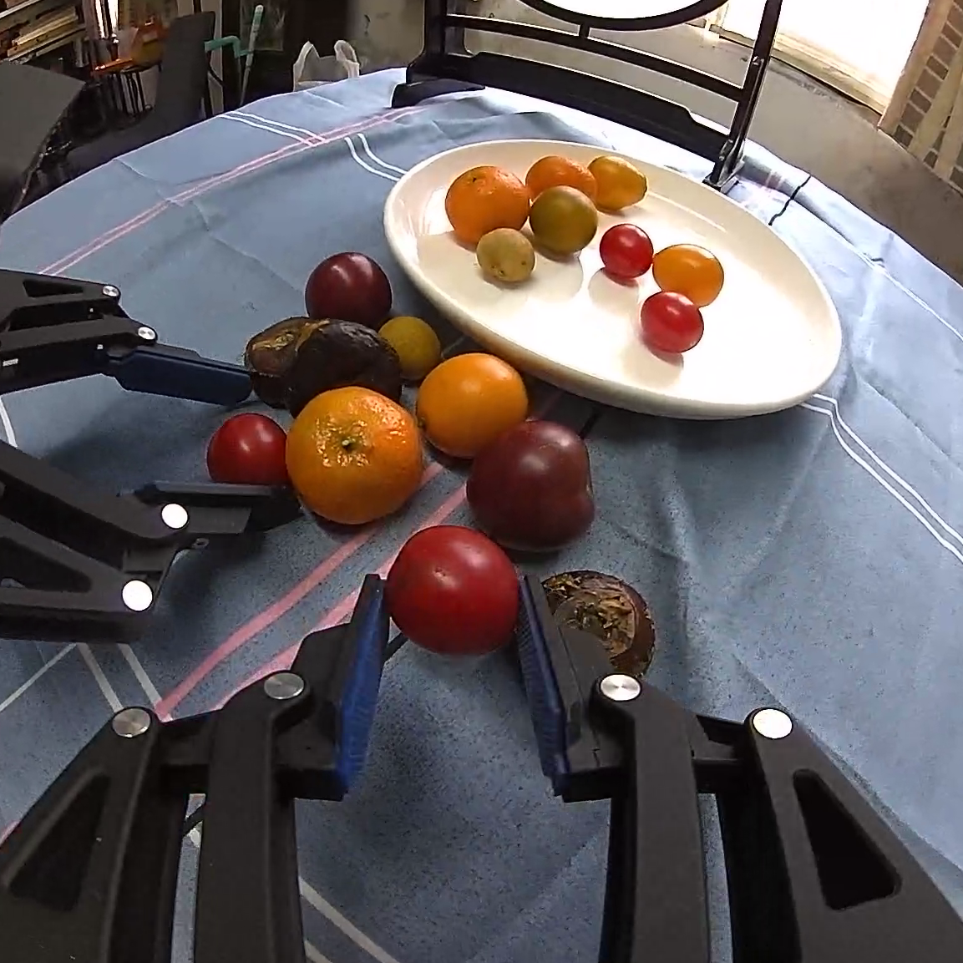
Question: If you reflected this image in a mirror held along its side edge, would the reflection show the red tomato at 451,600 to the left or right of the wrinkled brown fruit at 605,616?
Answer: right

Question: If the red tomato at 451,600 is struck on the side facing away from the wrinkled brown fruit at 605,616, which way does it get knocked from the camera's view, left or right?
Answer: right

